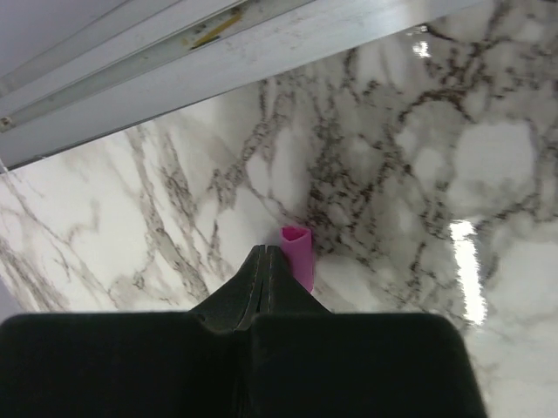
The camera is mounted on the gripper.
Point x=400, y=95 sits 0.105 m from the camera.
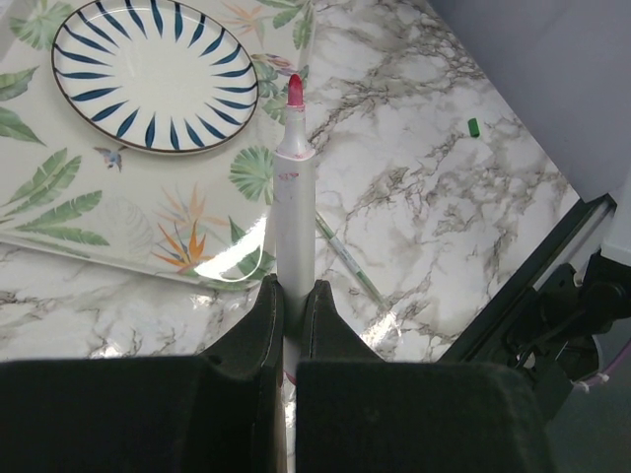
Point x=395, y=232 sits 0.485 m from the camera.
